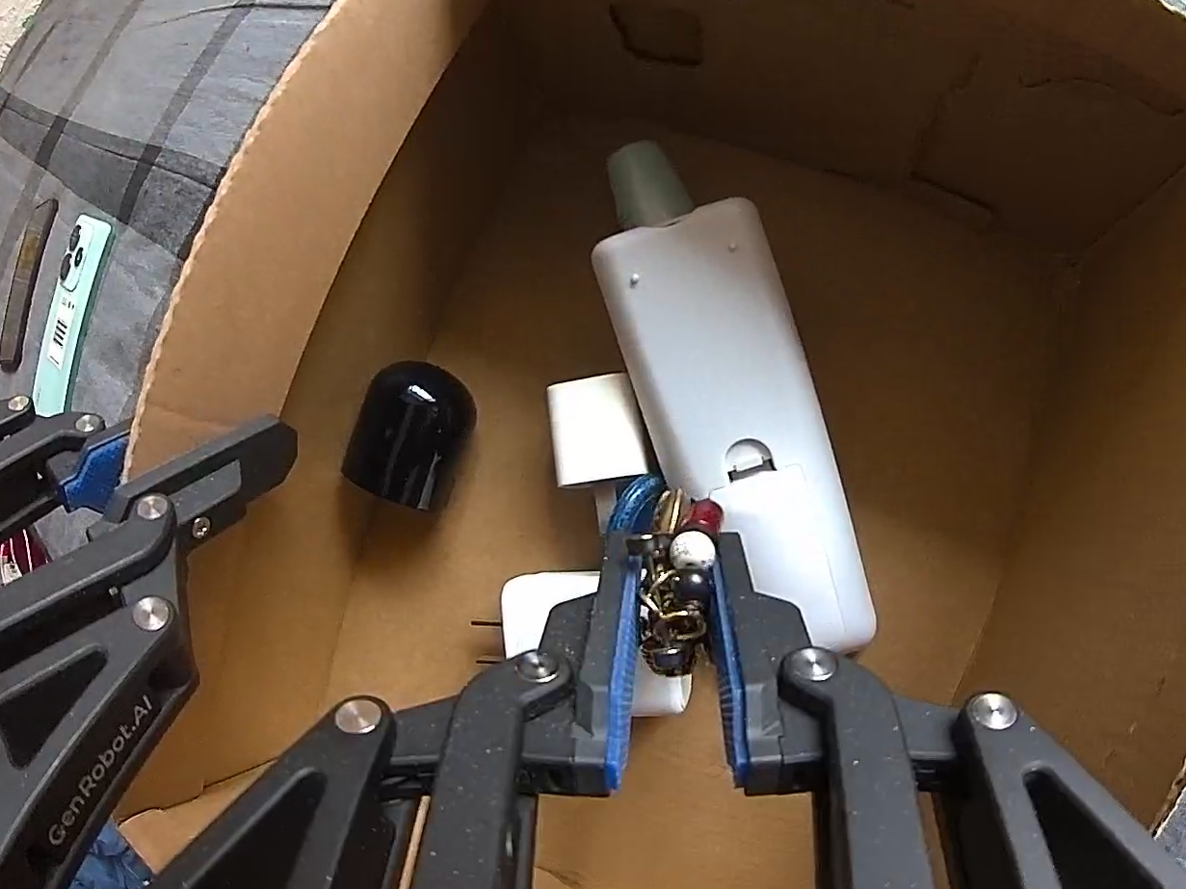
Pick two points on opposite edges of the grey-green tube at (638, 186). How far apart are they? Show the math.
Actual size ≈ 2.1 cm
Edges: (612, 193), (679, 176)
Apparent size = sqrt((679 - 612)^2 + (193 - 176)^2) = 69 px
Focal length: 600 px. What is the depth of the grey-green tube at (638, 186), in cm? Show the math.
Distance from the camera = focal length * actual size / apparent size = 600 * 2.1 / 69 = 18.3 cm
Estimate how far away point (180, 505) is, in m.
0.088
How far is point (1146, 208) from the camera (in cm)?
12.4
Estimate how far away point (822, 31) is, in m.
0.130
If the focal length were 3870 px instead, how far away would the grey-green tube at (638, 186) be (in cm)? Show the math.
Distance from the camera = focal length * actual size / apparent size = 3870 * 2.1 / 69 = 117.8 cm
